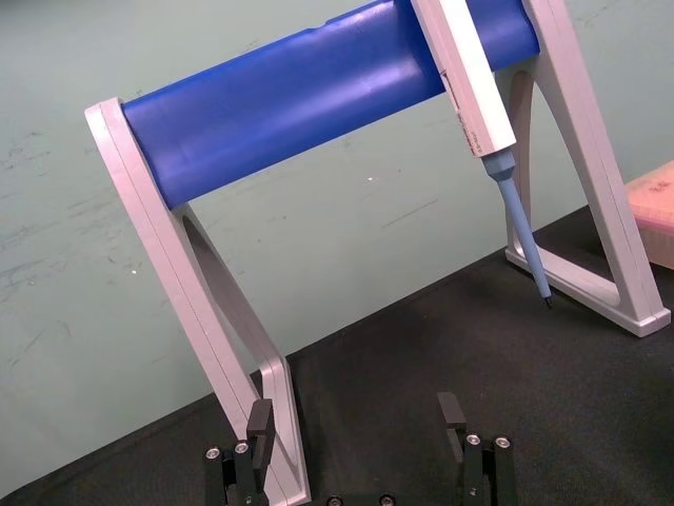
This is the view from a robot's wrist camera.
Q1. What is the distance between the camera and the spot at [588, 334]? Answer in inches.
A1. about 11.7 inches

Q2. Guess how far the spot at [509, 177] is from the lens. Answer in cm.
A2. about 24.3 centimetres

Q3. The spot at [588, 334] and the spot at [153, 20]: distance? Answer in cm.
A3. about 63.0 centimetres

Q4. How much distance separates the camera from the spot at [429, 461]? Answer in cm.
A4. about 25.9 centimetres

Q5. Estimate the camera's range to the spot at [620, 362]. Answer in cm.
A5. about 26.5 centimetres

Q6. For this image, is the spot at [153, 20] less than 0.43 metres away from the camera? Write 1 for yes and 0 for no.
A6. 0

